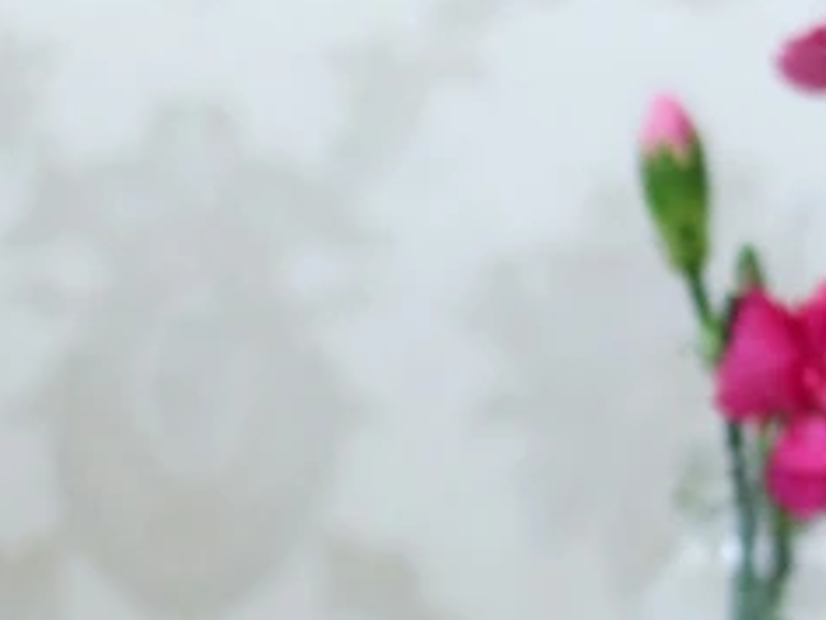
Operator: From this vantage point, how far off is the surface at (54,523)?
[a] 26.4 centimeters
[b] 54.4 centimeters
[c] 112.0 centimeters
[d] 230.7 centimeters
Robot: c
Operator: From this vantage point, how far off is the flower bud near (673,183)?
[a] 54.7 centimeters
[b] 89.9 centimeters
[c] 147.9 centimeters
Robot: b
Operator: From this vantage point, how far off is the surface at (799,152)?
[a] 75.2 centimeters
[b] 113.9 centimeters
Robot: b
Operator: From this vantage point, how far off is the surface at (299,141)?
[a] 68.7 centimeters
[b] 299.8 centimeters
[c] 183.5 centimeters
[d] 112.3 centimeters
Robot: d
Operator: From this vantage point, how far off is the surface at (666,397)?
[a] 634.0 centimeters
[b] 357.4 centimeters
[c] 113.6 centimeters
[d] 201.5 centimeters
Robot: c
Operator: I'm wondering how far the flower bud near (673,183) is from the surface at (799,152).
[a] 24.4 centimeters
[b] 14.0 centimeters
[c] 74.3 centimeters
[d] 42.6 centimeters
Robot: a
